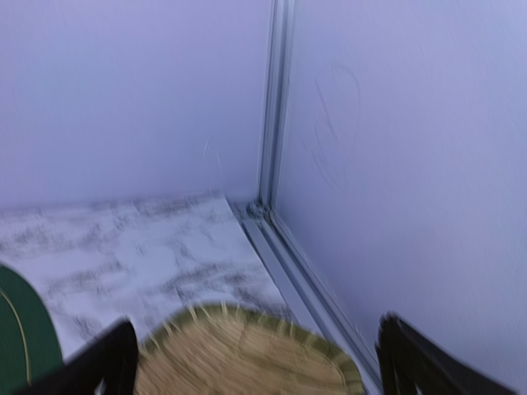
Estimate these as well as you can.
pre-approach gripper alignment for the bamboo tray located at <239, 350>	left by 0.6 inches; down by 4.7 inches
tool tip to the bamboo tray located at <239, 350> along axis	2.8 inches
